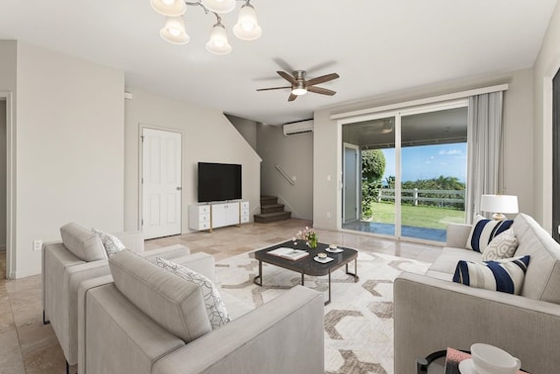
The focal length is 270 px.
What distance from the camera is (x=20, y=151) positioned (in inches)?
114

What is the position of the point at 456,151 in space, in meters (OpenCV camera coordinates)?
(2.85, -0.58, 4.56)

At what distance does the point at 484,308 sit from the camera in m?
1.26

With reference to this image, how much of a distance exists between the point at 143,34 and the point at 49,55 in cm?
133

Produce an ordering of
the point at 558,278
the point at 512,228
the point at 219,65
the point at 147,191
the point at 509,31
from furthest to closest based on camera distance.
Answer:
the point at 147,191 > the point at 219,65 > the point at 509,31 > the point at 512,228 > the point at 558,278

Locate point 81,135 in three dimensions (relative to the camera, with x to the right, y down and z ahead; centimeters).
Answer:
(-257, -67, 337)

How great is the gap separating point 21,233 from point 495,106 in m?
6.32

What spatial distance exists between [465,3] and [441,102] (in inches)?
94.6

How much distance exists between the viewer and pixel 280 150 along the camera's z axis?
25.5 feet

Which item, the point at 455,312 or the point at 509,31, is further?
the point at 509,31

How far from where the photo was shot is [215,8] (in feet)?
5.30

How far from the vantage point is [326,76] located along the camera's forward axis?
134 inches

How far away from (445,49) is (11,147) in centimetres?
510

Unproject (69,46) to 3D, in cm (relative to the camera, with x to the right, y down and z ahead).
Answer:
(-246, -164, 300)

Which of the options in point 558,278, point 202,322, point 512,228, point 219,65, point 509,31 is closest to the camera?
point 202,322

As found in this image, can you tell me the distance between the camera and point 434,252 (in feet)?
13.8

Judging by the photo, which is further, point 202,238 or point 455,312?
point 202,238

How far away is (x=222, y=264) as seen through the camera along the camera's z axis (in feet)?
11.5

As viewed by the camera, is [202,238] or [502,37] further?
[202,238]

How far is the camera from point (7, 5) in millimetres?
2259

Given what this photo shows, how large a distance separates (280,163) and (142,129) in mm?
3975

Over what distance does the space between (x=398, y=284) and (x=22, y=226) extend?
12.5ft

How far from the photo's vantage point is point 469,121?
4247 mm
